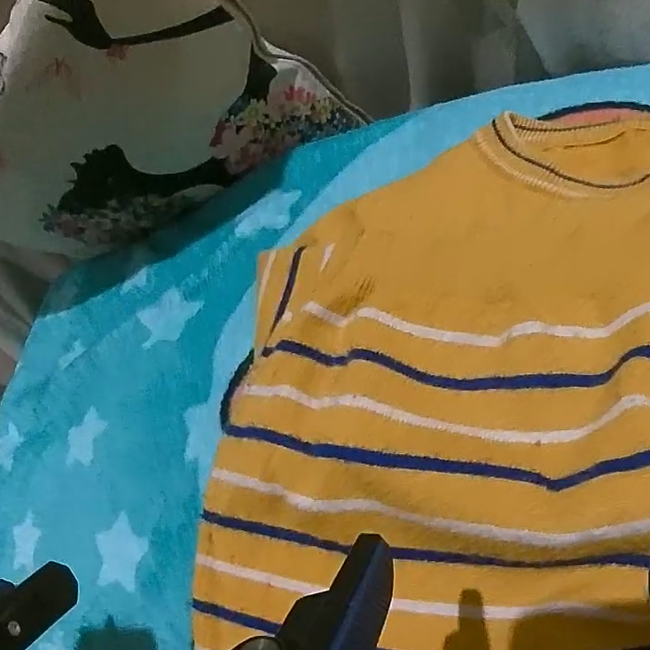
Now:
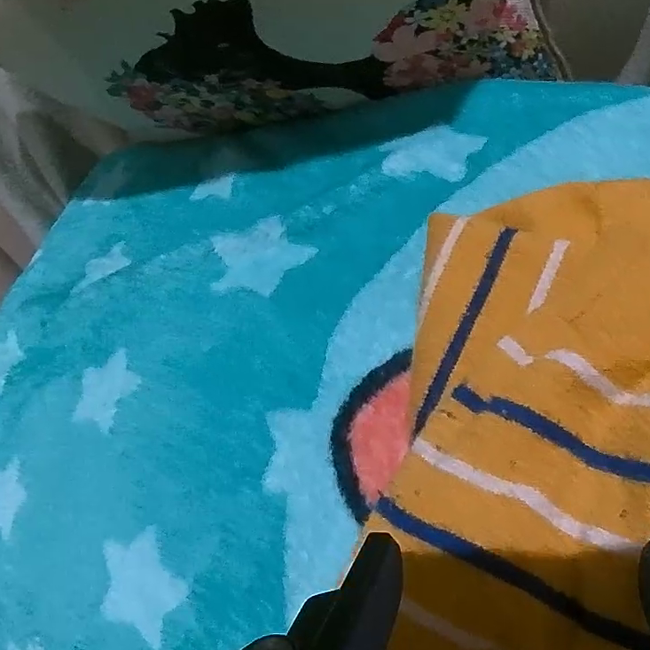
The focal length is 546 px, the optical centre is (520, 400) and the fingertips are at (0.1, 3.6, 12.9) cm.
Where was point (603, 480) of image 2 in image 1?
[333, 371]
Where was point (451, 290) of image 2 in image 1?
[269, 299]
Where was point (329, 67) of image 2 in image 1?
[186, 173]
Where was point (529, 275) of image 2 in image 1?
[311, 273]
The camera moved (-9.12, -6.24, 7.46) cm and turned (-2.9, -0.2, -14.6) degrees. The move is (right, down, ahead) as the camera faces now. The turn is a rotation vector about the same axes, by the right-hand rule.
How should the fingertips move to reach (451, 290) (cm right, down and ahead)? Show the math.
In image 1: (269, 299)
Lens distortion: too large to triangulate
Depth by eye ≈ 19.5 cm
Right of the camera = (x - centre x) * depth / focal length = (451 - 520) * 19.5 / 546 = -2.5 cm
Down from the camera = (y - centre y) * depth / focal length = (290 - 400) * 19.5 / 546 = -3.9 cm
Offset = (right, down, depth) - fingertips = (-2.5, -3.9, 19.5) - (0.1, 3.6, 12.9) = (-2.6, -7.5, 6.6) cm
Would closing now pinch that exact spot? no
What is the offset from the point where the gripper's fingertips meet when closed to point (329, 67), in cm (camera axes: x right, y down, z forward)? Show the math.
In image 1: (186, 173)
Lens distortion: too large to triangulate
Depth by eye ≈ 23.4 cm
Right of the camera ≈ -10.0 cm
Down from the camera ≈ -17.4 cm
Offset = (right, down, depth) - fingertips = (-10.0, -17.4, 23.4) - (0.1, 3.6, 12.9) = (-10.1, -21.0, 10.5) cm
Would closing now pinch that exact spot? no
